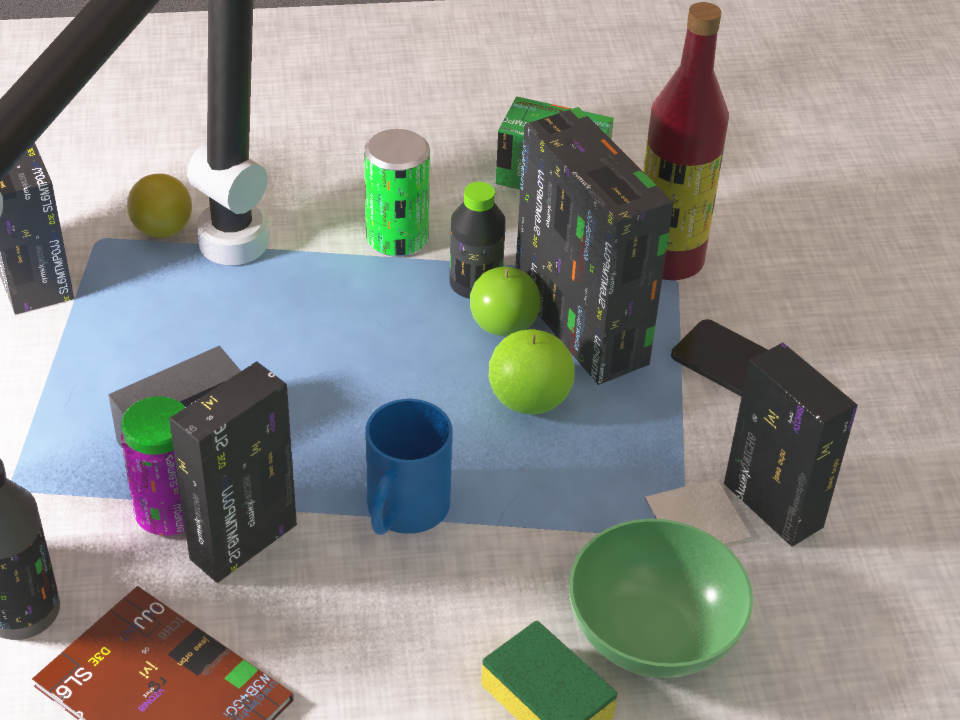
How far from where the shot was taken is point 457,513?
1.50 metres

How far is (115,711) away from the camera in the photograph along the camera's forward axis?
132.5 cm

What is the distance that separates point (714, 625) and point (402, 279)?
0.52 meters

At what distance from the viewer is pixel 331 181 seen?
182.4 cm

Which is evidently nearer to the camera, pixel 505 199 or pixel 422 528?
pixel 422 528

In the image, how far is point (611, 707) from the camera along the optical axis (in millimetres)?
1330

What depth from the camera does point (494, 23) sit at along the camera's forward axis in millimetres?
2052

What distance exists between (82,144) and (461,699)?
2.741ft

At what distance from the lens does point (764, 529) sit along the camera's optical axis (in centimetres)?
149.4

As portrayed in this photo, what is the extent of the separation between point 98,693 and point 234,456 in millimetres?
218

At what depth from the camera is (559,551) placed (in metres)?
1.47

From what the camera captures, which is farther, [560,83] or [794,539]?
[560,83]

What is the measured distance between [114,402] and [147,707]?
0.30 metres

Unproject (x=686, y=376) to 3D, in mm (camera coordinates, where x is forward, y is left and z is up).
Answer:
(1628, -202, -16)

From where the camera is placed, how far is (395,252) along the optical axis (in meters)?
1.73

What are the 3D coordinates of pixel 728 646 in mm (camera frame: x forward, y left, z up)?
(1333, -199, -229)

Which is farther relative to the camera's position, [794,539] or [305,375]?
[305,375]
